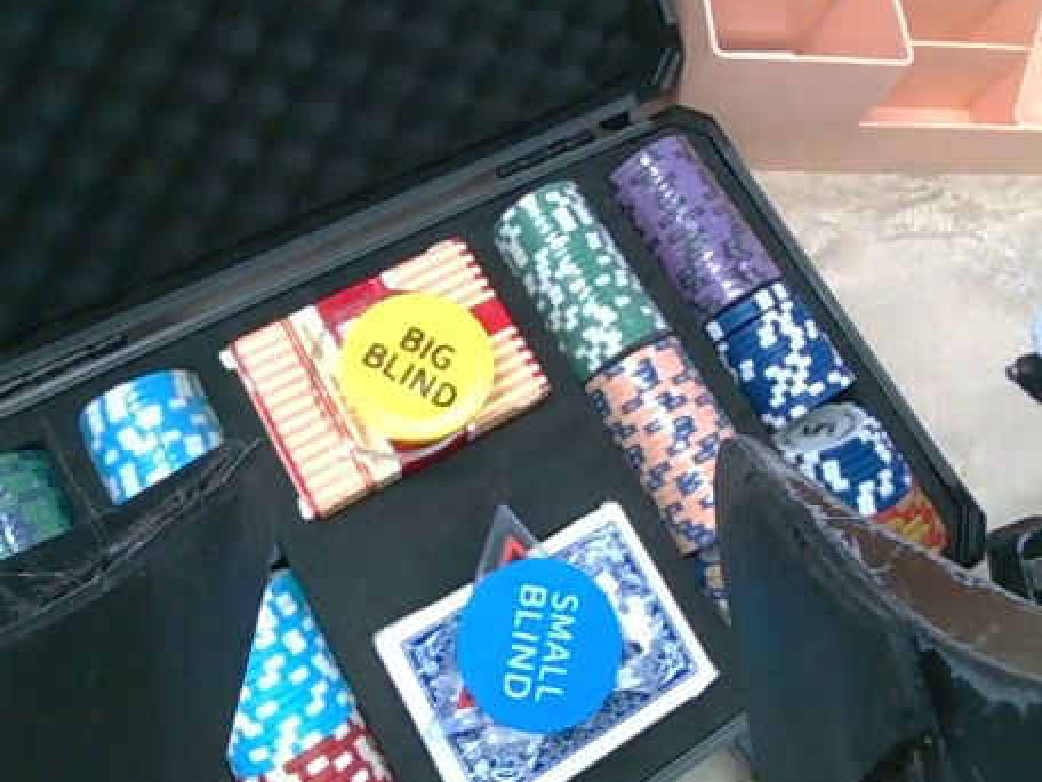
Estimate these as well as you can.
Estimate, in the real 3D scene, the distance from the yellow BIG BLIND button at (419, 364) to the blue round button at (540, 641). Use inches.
About 3.7 inches

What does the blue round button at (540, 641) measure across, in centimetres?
About 5.0 centimetres

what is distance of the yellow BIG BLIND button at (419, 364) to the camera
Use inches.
About 12.5 inches

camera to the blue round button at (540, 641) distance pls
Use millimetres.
About 293 millimetres

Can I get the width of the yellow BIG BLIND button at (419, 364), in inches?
About 1.9 inches

